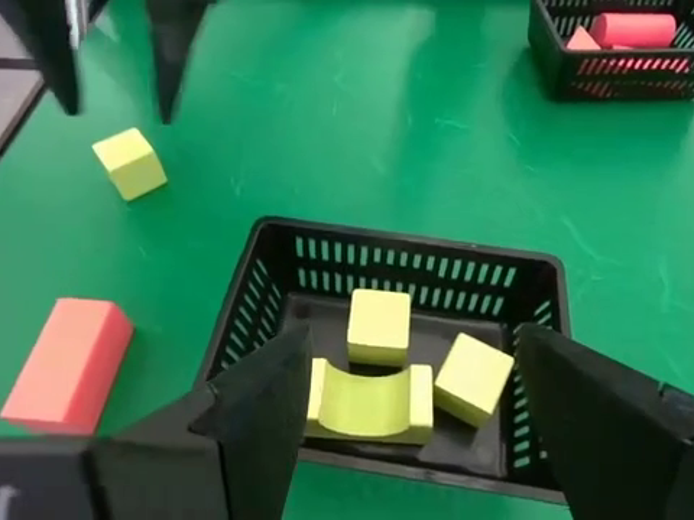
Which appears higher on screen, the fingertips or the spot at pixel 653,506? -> the fingertips
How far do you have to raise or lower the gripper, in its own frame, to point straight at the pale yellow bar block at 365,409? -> 8.5 cm down
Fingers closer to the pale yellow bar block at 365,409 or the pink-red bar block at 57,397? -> the pale yellow bar block
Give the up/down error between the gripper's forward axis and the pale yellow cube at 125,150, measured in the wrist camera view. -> 1.9 cm up
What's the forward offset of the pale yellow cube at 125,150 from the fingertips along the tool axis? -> 20.3 cm
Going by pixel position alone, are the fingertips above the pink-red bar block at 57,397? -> yes
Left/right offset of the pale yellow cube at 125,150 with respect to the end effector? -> 16.5 cm left
